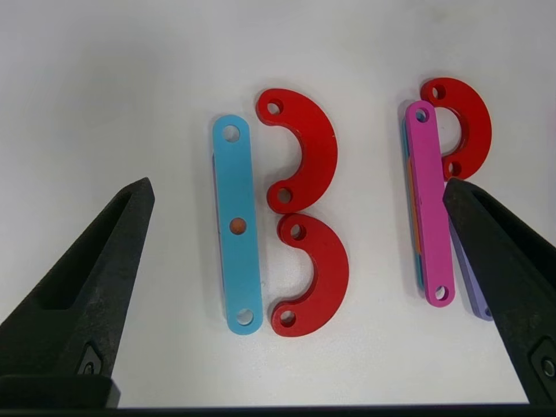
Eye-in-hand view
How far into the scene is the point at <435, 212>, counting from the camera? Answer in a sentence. That's 23.4 cm.
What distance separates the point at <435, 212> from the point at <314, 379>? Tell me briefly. Estimated: 12.7 cm.
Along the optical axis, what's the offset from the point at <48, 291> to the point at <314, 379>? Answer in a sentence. The point at <314, 379> sits 15.1 cm further back.
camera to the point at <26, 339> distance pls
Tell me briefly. About 6.6 cm.
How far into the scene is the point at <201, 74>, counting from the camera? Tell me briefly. 21.0 cm from the camera.
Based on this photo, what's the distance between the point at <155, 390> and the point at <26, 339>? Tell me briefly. Close to 15.9 cm.
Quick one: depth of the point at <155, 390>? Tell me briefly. Approximately 20.4 cm.
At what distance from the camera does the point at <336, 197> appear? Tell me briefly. Around 23.1 cm.
